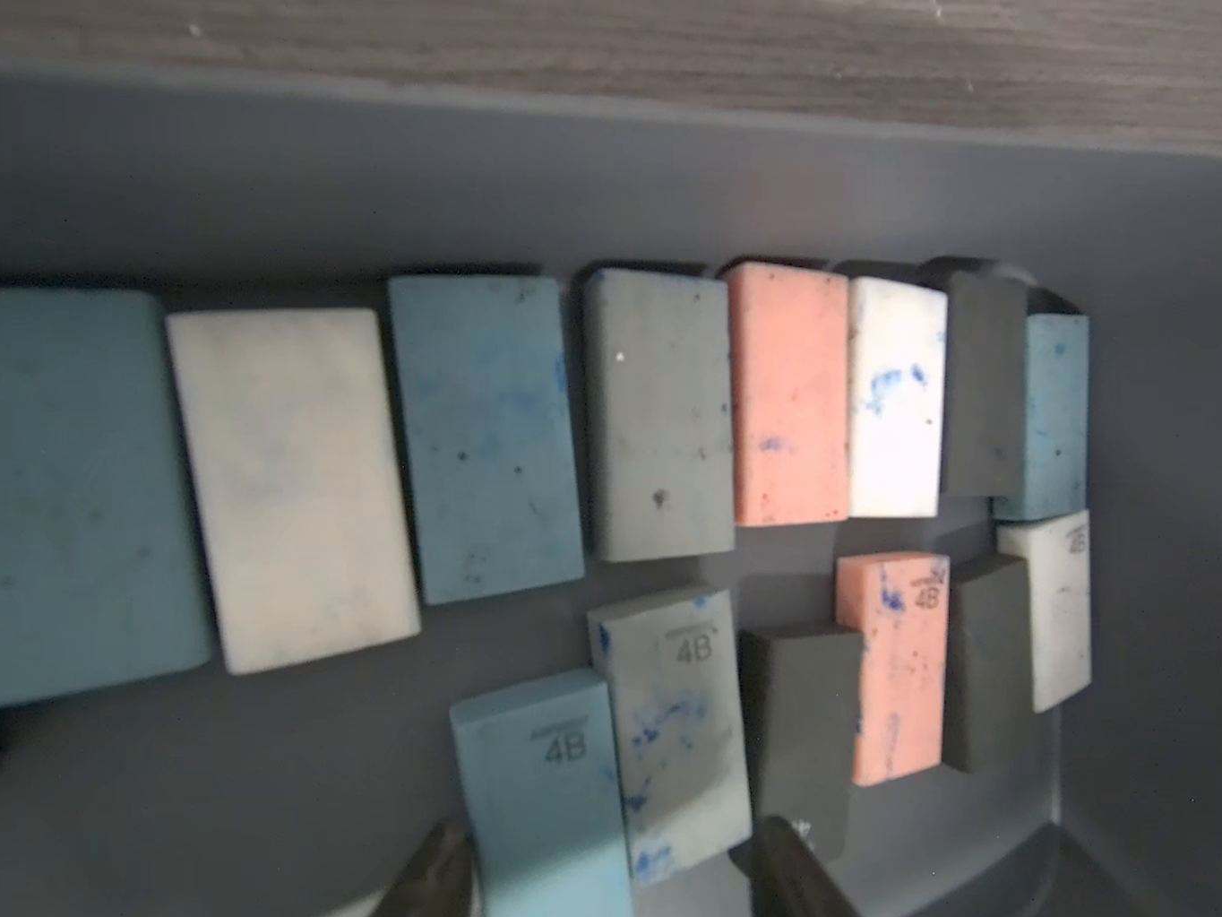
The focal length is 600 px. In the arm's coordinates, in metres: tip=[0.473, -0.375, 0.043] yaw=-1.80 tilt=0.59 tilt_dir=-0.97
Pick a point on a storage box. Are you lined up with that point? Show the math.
Storage box: at (1177, 651)
Where the gripper would land: (589, 842)
Gap right in the picture ≈ 0.147 m
Gap up in the picture ≈ 0.017 m
Picture right, in the arm's axes = (cos(yaw), sin(yaw)) = (cos(-1.80), sin(-1.80)) = (-0.227, -0.974)
Picture up, in the arm's axes = (-sin(yaw), cos(yaw)) = (0.974, -0.227)
Move = gap right × picture right + gap up × picture up = 0.147 × (-0.227, -0.974) + 0.017 × (0.974, -0.227) = (-0.017, -0.147) m
Goal = tip + move = (0.473, -0.375) + (-0.017, -0.147) = (0.456, -0.522) m
Length of the move = √((-0.017)² + (-0.147)²) = 0.148 m
Lined up (within 0.02 m)? 0.148 ≥ 0.02, so no
